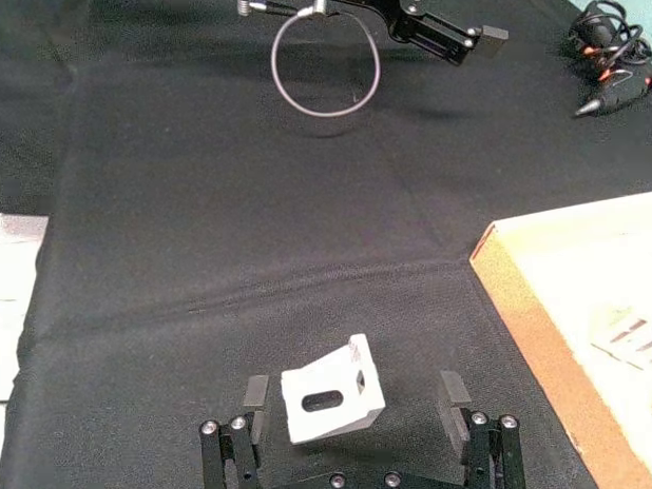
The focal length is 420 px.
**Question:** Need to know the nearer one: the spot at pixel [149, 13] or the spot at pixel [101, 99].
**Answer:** Going with the spot at pixel [101, 99].

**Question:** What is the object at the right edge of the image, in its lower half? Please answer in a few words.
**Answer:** An open cardboard box

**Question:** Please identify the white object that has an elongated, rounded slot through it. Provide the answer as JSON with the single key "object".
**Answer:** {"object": "angled bracket"}

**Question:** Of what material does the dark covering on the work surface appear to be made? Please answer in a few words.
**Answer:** Black fabric

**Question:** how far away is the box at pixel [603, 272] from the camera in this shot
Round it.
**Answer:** It's 11 inches away.

